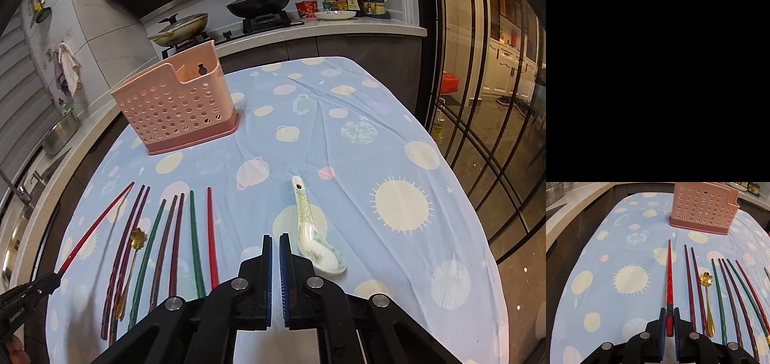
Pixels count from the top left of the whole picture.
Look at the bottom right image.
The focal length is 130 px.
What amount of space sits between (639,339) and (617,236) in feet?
0.949

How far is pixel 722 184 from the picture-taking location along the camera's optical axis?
68.6 centimetres

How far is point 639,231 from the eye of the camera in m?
0.317

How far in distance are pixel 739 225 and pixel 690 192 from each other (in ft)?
0.927

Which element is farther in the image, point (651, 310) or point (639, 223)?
point (639, 223)

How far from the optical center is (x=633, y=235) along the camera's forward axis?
30.5cm

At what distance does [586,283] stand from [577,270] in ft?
0.170

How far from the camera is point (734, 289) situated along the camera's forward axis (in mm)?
217

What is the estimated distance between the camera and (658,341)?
0.070 m

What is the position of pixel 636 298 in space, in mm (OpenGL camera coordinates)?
(-36, -42, -205)

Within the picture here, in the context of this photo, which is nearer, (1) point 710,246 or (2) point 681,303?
(2) point 681,303

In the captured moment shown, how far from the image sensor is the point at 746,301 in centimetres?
20.1

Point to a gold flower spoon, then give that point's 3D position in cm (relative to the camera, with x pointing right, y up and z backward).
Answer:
(707,293), at (8.9, -3.7, -21.3)

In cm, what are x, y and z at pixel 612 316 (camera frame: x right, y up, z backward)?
(-7.3, -6.9, -18.3)

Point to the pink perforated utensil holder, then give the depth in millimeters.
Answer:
[701, 207], 281 millimeters

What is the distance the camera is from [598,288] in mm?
212

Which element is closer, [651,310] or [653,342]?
[653,342]

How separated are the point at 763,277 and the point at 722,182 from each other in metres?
1.101

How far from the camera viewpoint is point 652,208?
0.409 meters

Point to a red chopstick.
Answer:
(669, 276)
